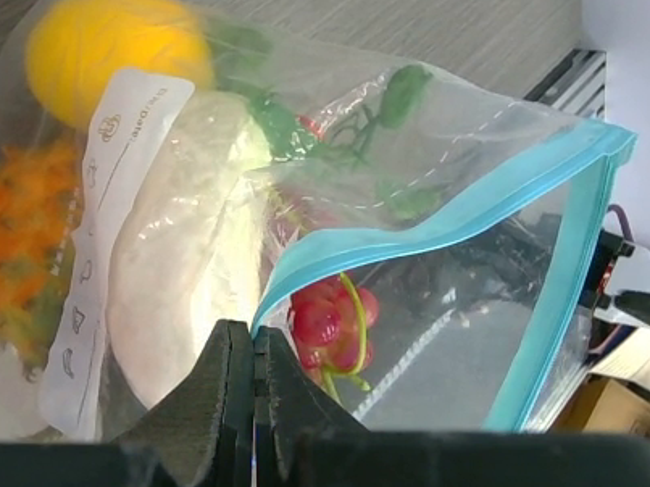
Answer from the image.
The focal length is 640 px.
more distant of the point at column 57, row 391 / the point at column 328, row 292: the point at column 328, row 292
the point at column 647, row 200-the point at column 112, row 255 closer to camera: the point at column 112, row 255
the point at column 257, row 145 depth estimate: 22.5 cm
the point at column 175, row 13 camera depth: 25.2 cm
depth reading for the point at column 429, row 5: 51.0 cm
